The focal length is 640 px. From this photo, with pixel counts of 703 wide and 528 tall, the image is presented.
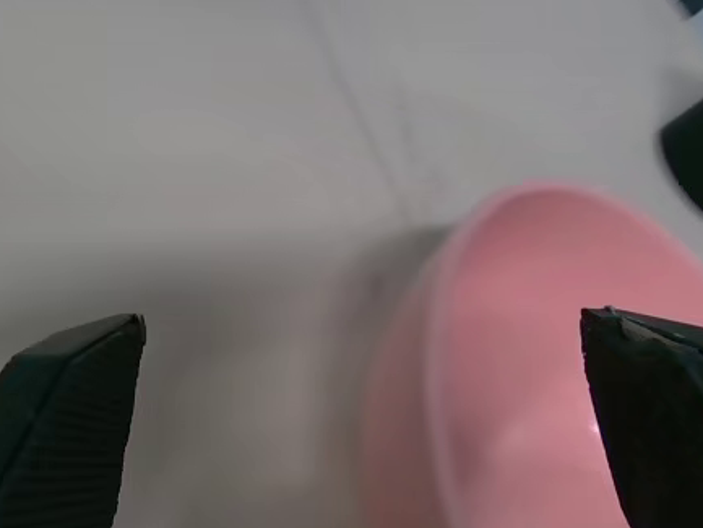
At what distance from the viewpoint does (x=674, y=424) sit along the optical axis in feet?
0.253

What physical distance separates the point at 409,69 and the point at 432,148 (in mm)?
38

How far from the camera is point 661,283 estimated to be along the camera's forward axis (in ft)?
0.652

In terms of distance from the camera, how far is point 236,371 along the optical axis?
15.2 cm

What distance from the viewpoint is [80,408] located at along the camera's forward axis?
73 mm

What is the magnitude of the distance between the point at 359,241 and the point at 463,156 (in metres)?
0.077

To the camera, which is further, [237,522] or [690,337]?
[237,522]

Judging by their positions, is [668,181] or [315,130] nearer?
[315,130]

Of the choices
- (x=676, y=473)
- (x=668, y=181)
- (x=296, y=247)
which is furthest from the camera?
(x=668, y=181)

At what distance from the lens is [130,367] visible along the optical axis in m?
0.094

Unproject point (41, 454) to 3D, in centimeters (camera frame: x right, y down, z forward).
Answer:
(-3.2, 2.0, 6.4)

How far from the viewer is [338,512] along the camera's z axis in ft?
0.501

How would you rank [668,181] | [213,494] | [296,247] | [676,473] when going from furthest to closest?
1. [668,181]
2. [296,247]
3. [213,494]
4. [676,473]

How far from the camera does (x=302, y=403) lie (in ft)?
0.526

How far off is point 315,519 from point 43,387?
0.096 meters

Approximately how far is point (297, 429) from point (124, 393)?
0.071 metres

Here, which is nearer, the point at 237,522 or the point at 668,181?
the point at 237,522

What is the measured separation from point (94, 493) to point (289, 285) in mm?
102

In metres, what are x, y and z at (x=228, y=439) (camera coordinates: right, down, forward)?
(-0.028, 0.039, 0.142)

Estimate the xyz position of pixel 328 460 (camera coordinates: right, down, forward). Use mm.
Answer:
(-6, 48, 157)

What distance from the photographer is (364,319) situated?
18.6cm

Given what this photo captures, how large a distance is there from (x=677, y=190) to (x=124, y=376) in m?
0.366

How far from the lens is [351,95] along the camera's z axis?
231 millimetres
